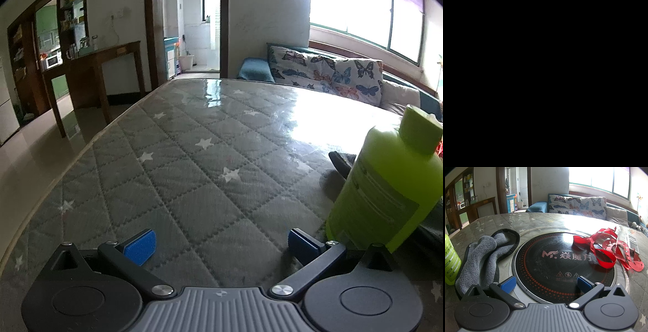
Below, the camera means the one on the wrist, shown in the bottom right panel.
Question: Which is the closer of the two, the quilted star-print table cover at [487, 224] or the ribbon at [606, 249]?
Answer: the ribbon

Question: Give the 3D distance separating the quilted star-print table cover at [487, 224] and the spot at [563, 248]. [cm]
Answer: 38.2 cm

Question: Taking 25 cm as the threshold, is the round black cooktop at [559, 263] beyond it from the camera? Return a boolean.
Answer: false

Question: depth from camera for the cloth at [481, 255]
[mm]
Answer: 127 mm

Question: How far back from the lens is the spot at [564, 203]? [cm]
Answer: 142.8 cm

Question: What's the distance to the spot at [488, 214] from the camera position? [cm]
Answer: 191.6 cm

